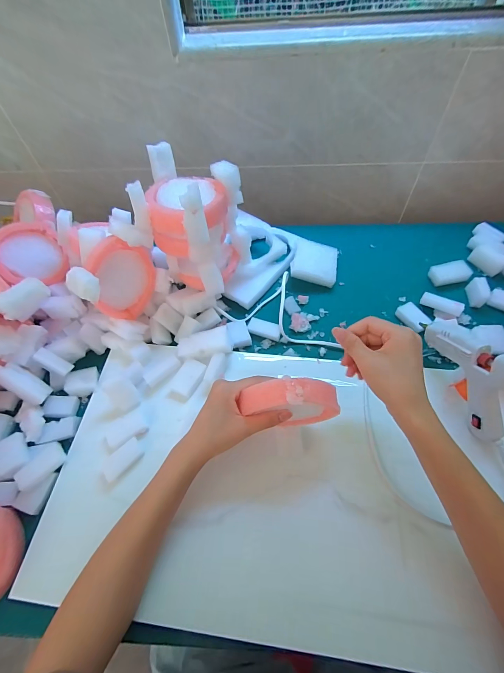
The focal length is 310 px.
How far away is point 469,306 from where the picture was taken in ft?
1.55

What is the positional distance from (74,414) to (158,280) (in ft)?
0.70

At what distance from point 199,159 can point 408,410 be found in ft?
1.93

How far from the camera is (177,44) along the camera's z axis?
476 millimetres

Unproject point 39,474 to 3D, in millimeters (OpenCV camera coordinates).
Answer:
(-248, 161, 358)

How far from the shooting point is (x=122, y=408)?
1.309 feet

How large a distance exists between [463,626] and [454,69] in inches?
28.13

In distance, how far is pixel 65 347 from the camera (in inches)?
16.63

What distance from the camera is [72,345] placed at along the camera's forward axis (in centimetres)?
42.8

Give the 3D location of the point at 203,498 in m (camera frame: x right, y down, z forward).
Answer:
(-0.053, 0.175, 0.333)

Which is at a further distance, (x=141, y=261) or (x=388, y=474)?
(x=141, y=261)

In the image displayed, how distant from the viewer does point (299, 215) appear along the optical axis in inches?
28.04

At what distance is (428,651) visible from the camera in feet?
0.88

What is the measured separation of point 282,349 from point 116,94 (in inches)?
20.38

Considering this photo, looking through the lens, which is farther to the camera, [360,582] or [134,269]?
[134,269]

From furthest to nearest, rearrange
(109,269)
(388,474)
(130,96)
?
(130,96), (109,269), (388,474)

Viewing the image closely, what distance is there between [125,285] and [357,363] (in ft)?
1.04

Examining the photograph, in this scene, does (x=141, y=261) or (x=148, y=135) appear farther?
(x=148, y=135)

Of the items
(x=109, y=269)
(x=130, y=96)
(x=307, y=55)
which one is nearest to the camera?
(x=109, y=269)

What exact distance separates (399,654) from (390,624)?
2.0cm

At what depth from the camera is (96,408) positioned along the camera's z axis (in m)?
0.41

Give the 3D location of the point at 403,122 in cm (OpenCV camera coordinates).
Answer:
(27.3, -38.5, 55.3)

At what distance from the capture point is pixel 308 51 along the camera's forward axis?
47.2cm
